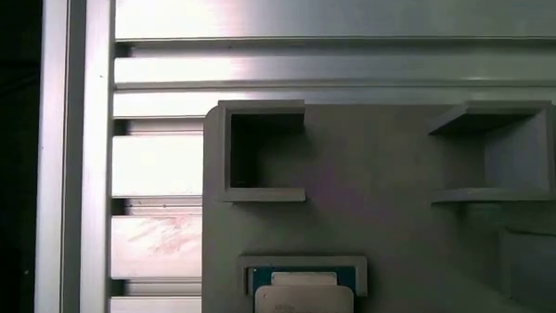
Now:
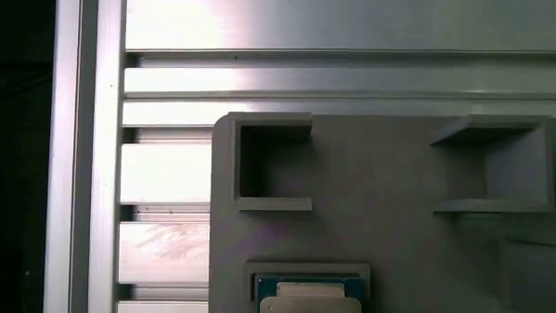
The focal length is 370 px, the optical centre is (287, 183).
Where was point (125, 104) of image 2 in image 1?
[116, 95]
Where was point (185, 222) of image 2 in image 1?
[178, 215]
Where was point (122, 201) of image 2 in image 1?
[113, 194]
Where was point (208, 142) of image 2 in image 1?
[200, 133]
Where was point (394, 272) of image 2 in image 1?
[393, 265]
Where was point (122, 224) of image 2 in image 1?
[114, 218]
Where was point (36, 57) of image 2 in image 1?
[31, 54]
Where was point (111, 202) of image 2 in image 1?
[103, 195]
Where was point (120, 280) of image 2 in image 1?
[113, 276]
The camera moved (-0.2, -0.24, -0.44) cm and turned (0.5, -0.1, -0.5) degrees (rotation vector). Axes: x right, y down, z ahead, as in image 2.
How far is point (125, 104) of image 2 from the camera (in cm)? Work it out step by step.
Match in image 1: (116, 95)
Lens distortion: small
Corrected for the turn = (116, 95) rotated by (-0.5, 0.1, 0.5) degrees = (118, 97)
Shift in x = 118 - 125 = -7 px, too small to triangulate
Estimated depth ≈ 19.1 cm
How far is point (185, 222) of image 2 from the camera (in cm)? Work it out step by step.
Match in image 1: (178, 215)
Lens distortion: small
Corrected for the turn = (178, 215) rotated by (-0.5, 0.1, 0.5) degrees = (178, 217)
Shift in x = 178 - 185 = -7 px, too small to triangulate
Estimated depth ≈ 18.7 cm
